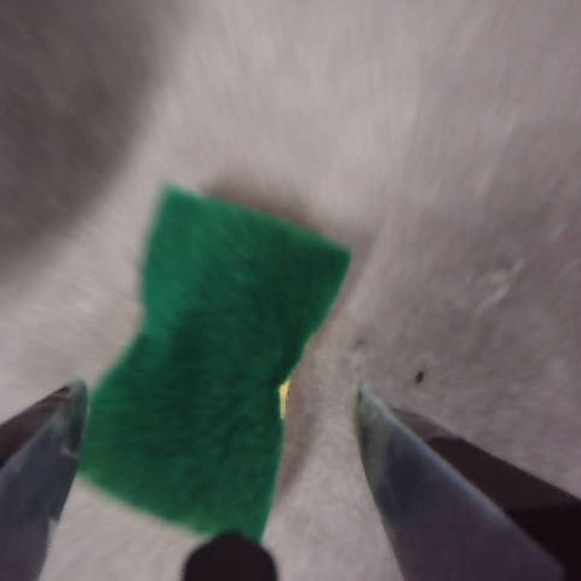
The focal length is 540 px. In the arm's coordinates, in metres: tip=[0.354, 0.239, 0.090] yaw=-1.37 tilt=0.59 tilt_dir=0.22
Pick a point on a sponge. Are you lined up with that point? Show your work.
Sponge: pixel (183, 435)
Going straight down, the gripper lands at: (221, 397)
Error right in the picture ≈ -0.012 m
Error up in the picture ≈ -0.012 m
Picture right, in the arm's axes = (cos(yaw), sin(yaw)) = (cos(-1.37), sin(-1.37)) = (0.199, -0.980)
Picture up, in the arm's axes = (-sin(yaw), cos(yaw)) = (0.980, 0.199)
Move = error right × picture right + error up × picture up = -0.012 × (0.199, -0.980) + (-0.012) × (0.980, 0.199) = (-0.014, 0.009) m
Goal = tip + move = (0.354, 0.239) + (-0.014, 0.009) = (0.340, 0.248) m
Length of the move = √((-0.014)² + 0.009²) = 0.017 m
Lined up (within 0.02 m)? 0.017 < 0.02, so yes
